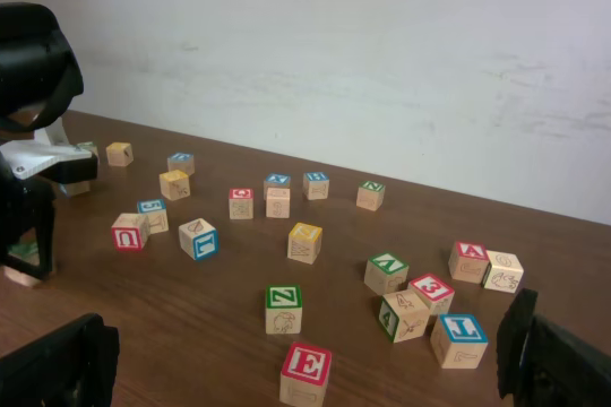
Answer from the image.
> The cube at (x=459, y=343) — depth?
11.1 in.
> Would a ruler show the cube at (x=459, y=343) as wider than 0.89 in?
Yes.
